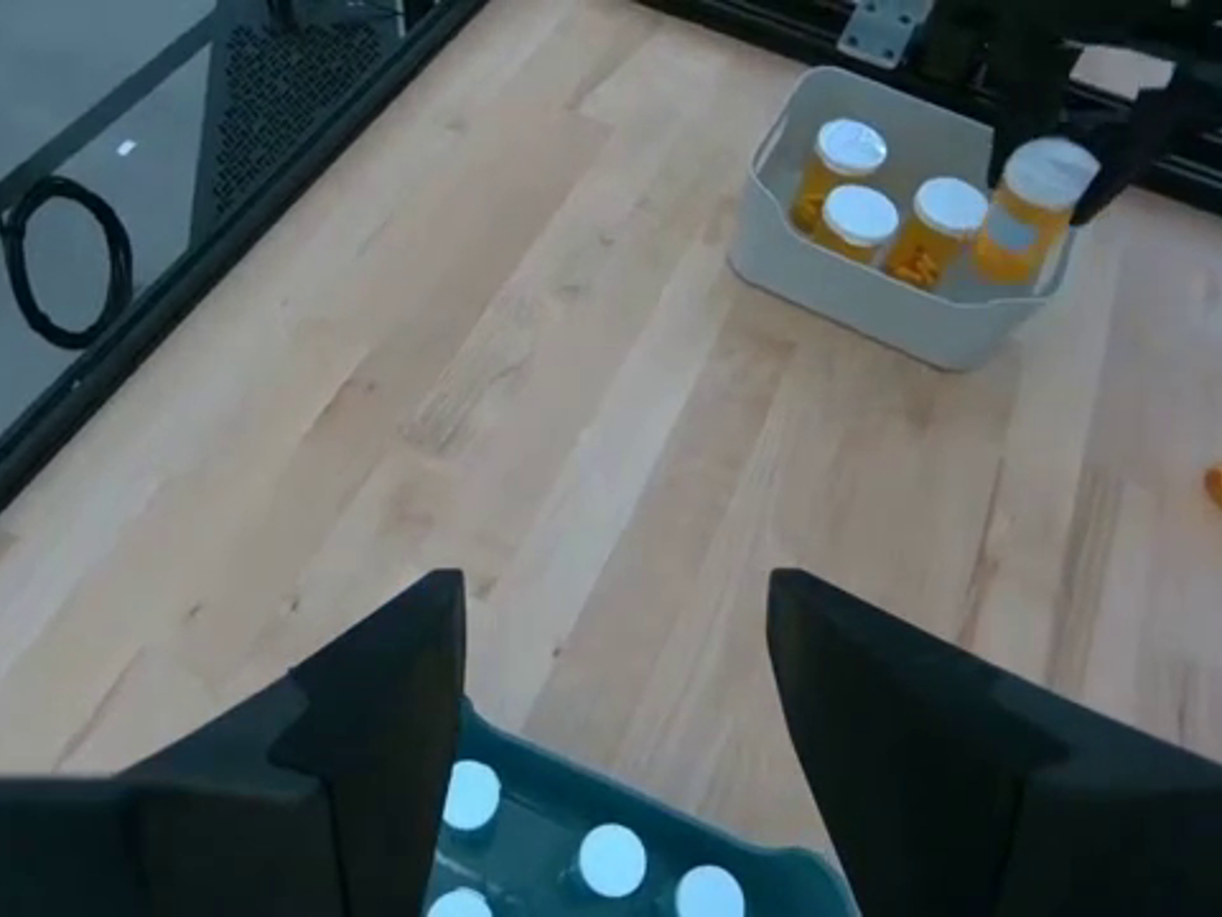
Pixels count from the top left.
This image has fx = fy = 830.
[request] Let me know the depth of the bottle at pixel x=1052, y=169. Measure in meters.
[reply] 0.420 meters from the camera.
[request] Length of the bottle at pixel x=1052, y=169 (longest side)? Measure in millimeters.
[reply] close to 83 millimeters
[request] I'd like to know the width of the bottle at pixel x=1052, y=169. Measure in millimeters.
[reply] Around 40 millimeters across.
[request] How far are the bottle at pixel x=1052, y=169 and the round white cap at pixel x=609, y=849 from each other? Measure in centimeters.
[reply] About 39.7 centimeters apart.
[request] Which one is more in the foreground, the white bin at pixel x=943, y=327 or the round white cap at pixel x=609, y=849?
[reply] the round white cap
